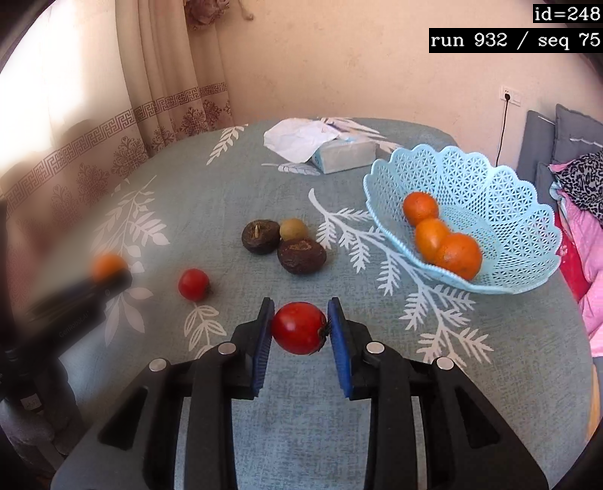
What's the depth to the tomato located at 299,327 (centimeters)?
11 centimeters.
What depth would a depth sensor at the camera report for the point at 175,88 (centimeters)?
61 centimeters.
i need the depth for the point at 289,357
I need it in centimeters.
15 centimeters.
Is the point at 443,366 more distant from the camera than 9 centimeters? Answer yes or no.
No.
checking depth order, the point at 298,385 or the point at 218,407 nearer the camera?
The point at 218,407.
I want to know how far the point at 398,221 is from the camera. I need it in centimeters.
22 centimeters.
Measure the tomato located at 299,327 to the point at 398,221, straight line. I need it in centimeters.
17 centimeters.
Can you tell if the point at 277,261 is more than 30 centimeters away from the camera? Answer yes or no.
No.
